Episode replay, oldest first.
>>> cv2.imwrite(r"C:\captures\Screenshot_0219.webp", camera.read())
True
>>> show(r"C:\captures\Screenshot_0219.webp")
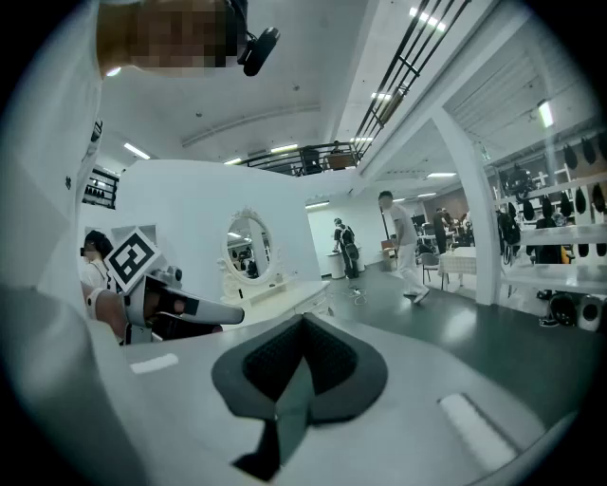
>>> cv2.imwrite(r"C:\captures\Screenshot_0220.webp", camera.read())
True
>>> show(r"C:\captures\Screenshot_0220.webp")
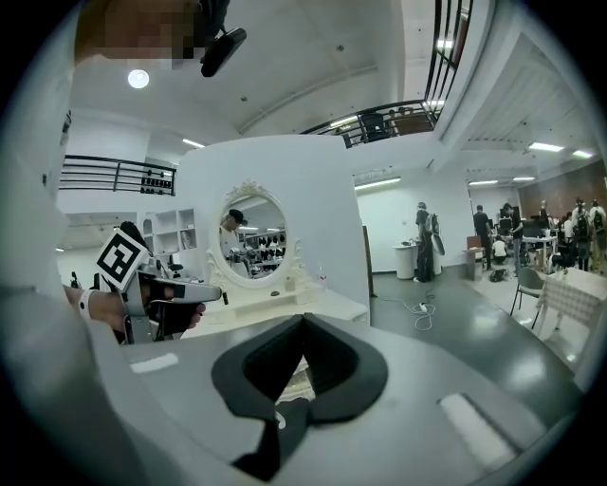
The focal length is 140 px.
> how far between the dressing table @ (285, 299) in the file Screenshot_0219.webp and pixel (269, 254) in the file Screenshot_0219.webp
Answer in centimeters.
approx. 49cm
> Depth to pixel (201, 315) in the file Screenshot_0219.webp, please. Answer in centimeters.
approx. 14cm
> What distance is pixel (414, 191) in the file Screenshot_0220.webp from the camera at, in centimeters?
approx. 302cm
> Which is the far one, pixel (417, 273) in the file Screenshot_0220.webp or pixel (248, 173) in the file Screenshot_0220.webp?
pixel (417, 273) in the file Screenshot_0220.webp
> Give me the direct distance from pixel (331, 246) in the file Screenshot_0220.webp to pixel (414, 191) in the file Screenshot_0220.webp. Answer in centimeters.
approx. 358cm
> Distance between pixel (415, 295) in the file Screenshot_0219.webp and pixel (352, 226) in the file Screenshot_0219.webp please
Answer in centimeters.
approx. 320cm
